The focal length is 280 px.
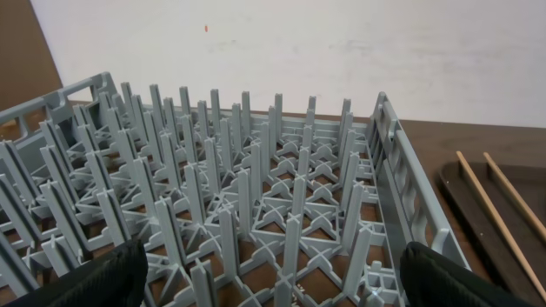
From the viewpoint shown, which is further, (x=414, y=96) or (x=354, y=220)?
(x=414, y=96)

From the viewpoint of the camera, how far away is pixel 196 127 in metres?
0.484

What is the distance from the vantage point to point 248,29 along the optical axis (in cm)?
54.1

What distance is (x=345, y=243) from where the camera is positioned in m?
0.284

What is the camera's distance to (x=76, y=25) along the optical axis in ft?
1.885

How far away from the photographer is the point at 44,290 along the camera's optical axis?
2.39 inches

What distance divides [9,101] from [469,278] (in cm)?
72.6

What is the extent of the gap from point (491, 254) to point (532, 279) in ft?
0.116

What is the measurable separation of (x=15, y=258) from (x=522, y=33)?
2.476 feet

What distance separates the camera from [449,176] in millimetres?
413

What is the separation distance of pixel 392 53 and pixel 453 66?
12.0 cm

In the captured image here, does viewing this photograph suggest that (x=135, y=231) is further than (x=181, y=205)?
No

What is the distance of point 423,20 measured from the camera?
0.502 meters

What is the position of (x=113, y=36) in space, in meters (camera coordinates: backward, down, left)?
(-0.576, -0.240, 0.326)

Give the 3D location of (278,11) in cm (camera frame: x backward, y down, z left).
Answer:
(-52.2, -26.2, -1.0)

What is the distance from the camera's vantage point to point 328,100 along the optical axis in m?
0.592

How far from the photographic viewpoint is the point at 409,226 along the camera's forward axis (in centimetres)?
24.7

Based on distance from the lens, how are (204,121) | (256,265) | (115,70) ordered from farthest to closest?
(115,70), (204,121), (256,265)

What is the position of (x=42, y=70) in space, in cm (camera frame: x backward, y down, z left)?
(-59.6, -17.6, 48.8)

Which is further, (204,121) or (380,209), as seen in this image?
(204,121)

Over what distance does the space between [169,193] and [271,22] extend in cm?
36.8

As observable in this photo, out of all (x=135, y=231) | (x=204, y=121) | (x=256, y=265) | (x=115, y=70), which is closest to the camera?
(x=256, y=265)

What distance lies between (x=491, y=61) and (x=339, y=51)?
283mm
